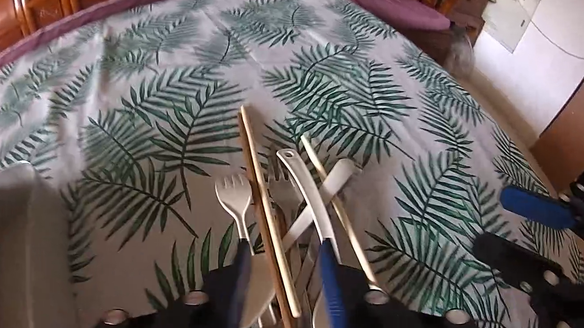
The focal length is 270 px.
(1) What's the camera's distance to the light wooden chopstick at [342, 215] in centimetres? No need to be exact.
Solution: 19 cm.
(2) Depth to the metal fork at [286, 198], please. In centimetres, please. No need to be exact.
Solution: 19 cm.
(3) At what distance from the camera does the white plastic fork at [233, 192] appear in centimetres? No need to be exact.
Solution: 18 cm.
